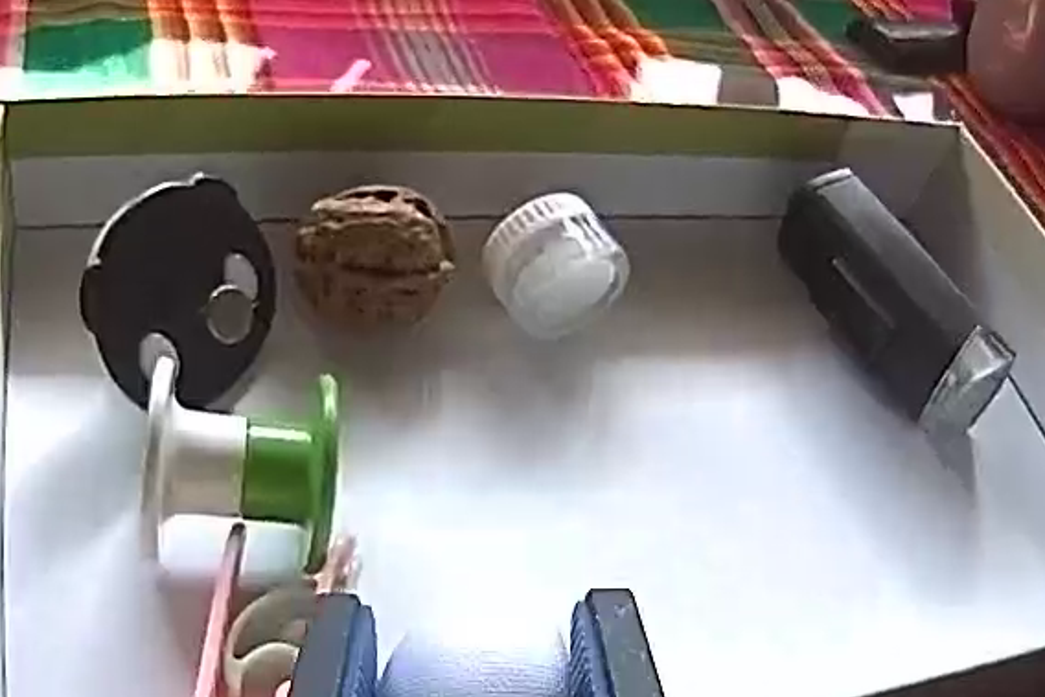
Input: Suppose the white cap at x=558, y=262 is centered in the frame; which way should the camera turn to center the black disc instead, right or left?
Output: left
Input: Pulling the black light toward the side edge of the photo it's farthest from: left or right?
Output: left
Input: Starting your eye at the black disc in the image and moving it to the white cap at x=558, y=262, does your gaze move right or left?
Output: right
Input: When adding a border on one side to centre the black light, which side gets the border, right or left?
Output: right
